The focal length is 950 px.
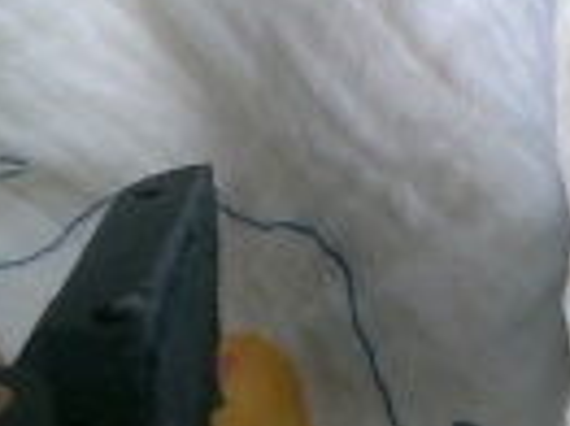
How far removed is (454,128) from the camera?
8.1 centimetres

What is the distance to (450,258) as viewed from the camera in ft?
0.269

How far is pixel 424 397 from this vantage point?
0.279ft

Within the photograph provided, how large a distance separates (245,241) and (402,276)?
0.018m

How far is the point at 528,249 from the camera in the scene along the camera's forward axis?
81 millimetres

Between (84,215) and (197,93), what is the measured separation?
1.8 cm

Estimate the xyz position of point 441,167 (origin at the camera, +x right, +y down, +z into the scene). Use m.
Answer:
(0.014, -0.004, 0.082)

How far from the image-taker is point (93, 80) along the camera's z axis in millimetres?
96

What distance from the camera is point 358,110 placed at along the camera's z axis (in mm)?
84

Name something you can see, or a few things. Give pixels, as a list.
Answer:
- egg-print cloth (324, 32)

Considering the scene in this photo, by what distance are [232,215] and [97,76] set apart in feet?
0.064

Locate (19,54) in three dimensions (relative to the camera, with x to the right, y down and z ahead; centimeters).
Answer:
(-2.7, -1.6, 9.5)

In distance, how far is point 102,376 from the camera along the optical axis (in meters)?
0.066

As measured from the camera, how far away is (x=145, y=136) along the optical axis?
3.80 inches
